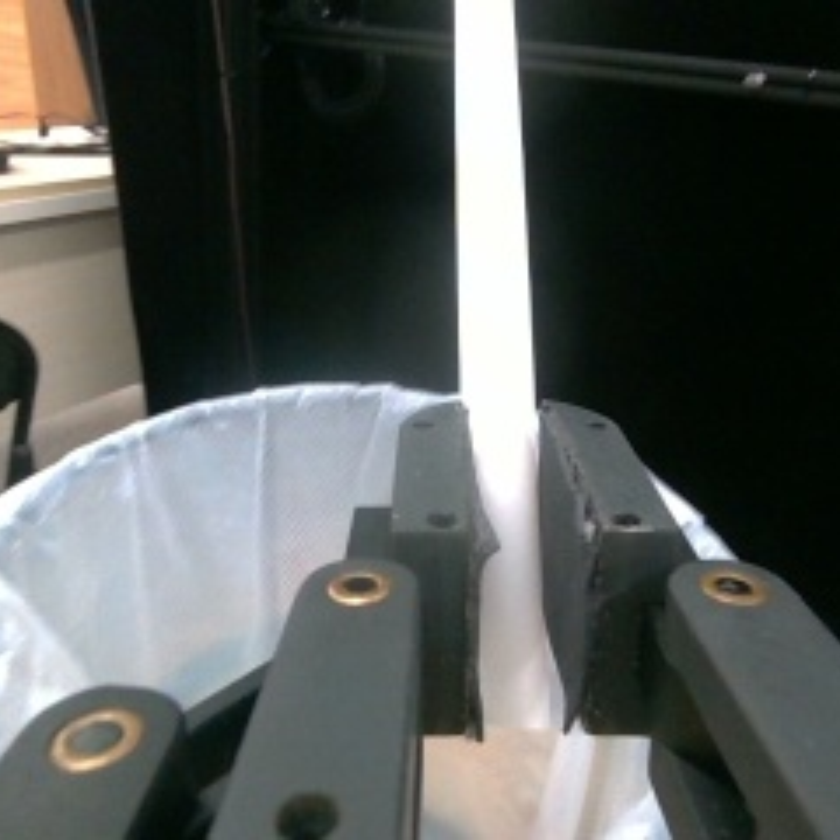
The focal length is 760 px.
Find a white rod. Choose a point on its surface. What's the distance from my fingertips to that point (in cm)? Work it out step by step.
Where the fingertips would meet: at (495, 470), depth ≈ 11.4 cm
White rod: at (495, 313), depth ≈ 13.2 cm
Forward = object depth - fingertip depth = 13.2 - 11.4 = 1.8 cm
Right of the fingertips ≈ 0.2 cm
Down from the fingertips ≈ -2.6 cm
Straight-line distance = sqrt(forward^2 + right^2 + down^2) = sqrt(1.8^2 + 0.2^2 + (-2.6)^2) = 3.2 cm
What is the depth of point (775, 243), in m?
1.047
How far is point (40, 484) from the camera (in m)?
0.246
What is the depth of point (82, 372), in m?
1.731
